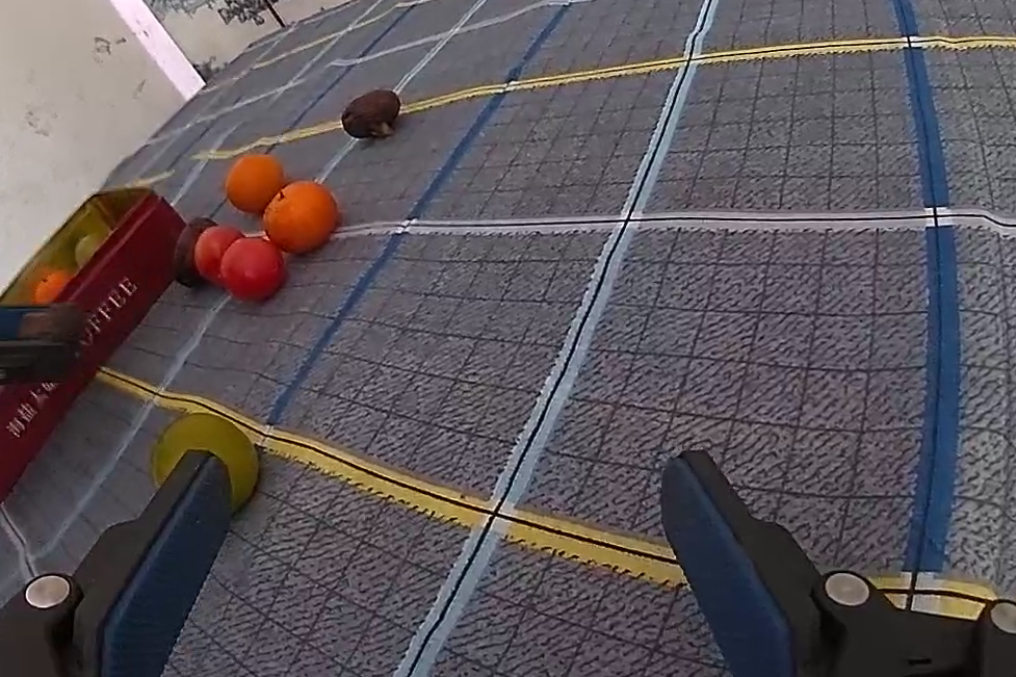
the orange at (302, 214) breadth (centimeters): 3.6
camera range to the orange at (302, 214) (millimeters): 297
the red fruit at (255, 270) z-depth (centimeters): 28.7
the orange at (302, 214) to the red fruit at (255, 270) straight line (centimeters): 3.5
